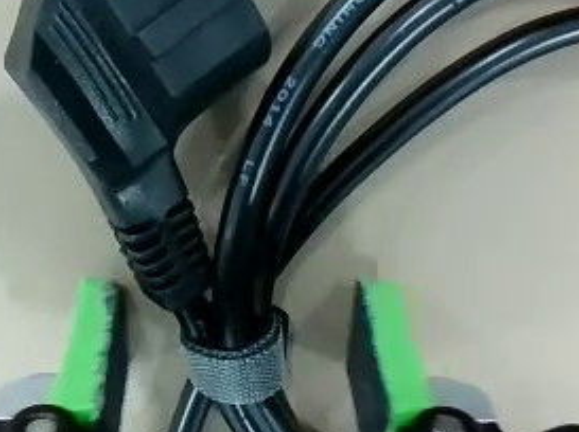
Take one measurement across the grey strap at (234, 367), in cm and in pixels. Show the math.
Physical size ≈ 1.8 cm
Opposite edges: (189, 378), (284, 356)
Size in the image = √((284 − 189)² + (378 − 356)²) = 98 px
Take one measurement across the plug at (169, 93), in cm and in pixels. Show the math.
Physical size ≈ 3.5 cm
Opposite edges: (70, 156), (267, 32)
Size in the image = √((267 − 70)² + (156 − 32)²) = 233 px
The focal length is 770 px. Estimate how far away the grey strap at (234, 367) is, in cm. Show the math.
Depth = focal length × physical size ÷ size in the image = 770 × 1.8 ÷ 98 = 14.1 cm
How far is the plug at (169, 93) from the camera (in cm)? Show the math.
Depth = focal length × physical size ÷ size in the image = 770 × 3.5 ÷ 233 = 11.6 cm
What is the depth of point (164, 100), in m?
0.112
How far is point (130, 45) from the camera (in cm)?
10.8
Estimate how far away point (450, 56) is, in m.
0.139
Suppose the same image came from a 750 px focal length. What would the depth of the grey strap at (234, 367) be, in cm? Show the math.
Depth = focal length × physical size ÷ size in the image = 750 × 1.8 ÷ 98 = 13.8 cm
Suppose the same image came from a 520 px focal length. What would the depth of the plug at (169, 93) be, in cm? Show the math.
Depth = focal length × physical size ÷ size in the image = 520 × 3.5 ÷ 233 = 7.8 cm
